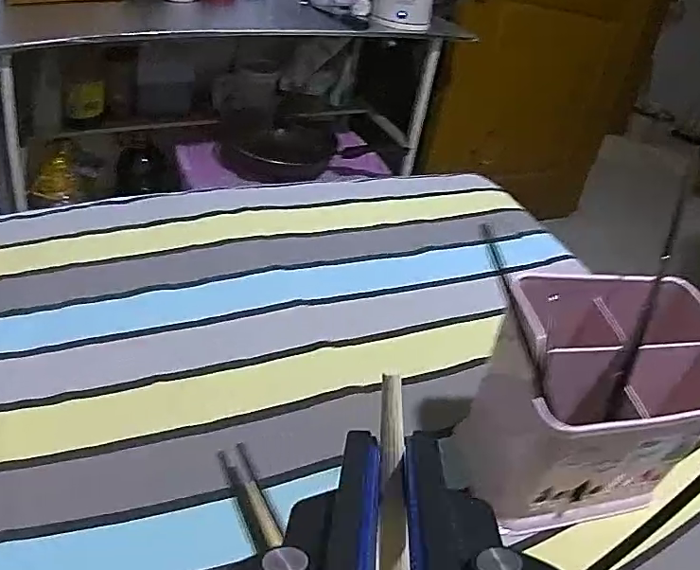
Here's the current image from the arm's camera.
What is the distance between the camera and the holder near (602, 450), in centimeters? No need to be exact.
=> 30 cm
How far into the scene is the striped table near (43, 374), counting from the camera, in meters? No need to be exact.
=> 0.39 m
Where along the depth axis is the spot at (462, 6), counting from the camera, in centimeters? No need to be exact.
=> 141 cm
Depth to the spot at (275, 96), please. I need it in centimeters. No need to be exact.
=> 157 cm
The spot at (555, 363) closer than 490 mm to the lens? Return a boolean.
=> True
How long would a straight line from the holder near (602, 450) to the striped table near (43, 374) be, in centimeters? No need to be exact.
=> 39 cm
